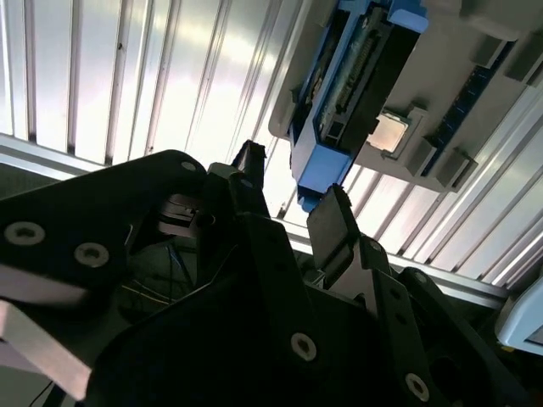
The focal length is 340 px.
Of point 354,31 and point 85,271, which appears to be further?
point 354,31

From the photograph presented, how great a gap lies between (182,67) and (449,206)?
0.321 metres

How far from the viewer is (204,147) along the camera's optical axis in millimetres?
353

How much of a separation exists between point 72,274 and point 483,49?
337 millimetres

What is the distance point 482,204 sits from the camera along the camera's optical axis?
379 mm

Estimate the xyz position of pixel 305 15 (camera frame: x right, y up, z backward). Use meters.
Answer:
(0.030, 0.158, -0.284)

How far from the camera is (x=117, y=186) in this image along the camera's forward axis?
85 mm

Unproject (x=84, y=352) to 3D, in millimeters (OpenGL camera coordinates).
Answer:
(-32, -26, -58)

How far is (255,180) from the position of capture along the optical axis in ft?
0.393

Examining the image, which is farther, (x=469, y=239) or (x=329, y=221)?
(x=469, y=239)

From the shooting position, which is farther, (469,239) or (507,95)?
(469,239)

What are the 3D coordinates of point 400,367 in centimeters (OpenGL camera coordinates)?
(2.7, -3.4, -6.9)

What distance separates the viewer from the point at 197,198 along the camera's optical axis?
10.1 cm

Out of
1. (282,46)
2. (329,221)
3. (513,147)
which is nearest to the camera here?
(329,221)

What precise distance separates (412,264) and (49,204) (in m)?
0.431

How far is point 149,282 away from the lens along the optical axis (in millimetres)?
1546

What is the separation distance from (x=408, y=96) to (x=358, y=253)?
0.246m

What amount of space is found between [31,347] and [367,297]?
0.256 ft

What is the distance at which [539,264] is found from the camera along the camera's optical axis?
16.49 inches

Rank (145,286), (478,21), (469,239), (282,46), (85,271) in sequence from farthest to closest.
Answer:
(145,286) → (469,239) → (282,46) → (478,21) → (85,271)

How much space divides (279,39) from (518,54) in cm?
20.4

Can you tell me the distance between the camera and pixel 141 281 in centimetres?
154.3

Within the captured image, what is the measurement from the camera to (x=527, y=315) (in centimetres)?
41.5
